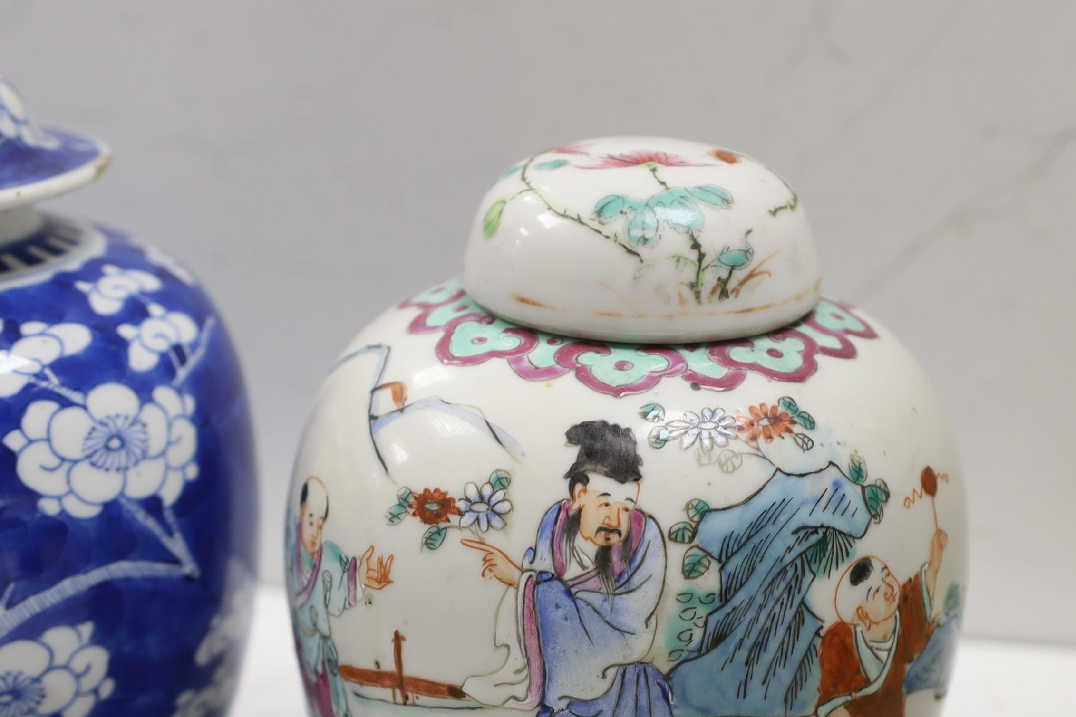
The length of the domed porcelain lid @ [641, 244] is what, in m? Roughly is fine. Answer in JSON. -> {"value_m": 0.08}
